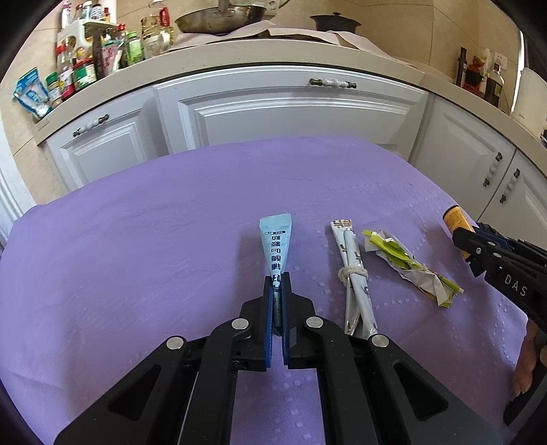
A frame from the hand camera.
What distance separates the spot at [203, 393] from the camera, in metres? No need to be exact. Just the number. 0.04
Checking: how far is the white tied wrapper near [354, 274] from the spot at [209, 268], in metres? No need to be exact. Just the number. 0.10
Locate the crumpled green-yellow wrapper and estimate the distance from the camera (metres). [410, 267], 0.13 metres
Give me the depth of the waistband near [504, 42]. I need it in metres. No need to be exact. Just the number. not in frame
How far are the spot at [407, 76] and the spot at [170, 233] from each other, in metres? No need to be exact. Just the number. 0.73
